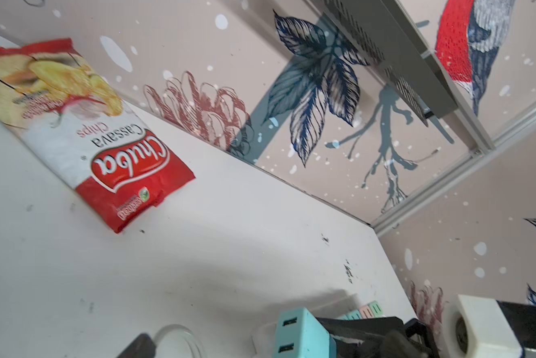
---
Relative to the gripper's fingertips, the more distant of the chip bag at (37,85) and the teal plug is the chip bag.
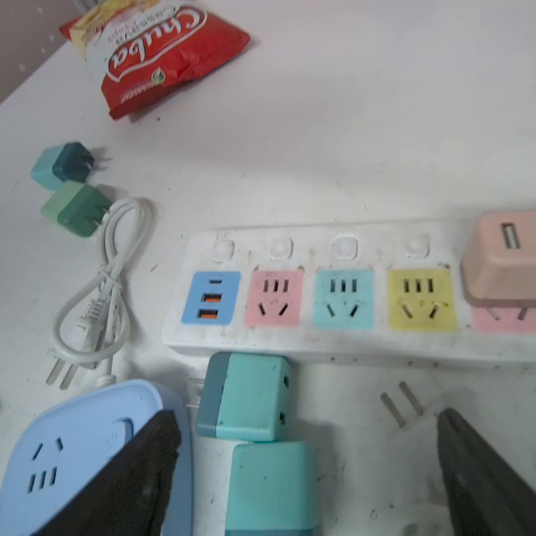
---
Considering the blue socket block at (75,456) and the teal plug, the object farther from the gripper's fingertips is the blue socket block.
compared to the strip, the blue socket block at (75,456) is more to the left in this shot.
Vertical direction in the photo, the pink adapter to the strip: down.
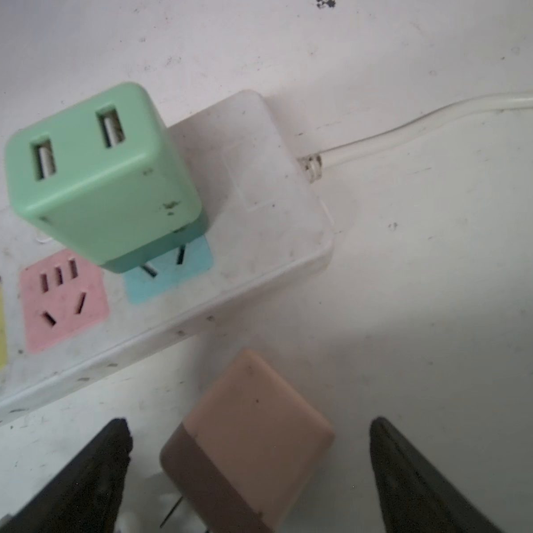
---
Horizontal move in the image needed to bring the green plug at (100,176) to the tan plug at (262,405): right.
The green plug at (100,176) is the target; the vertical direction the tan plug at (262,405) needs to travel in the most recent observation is up.
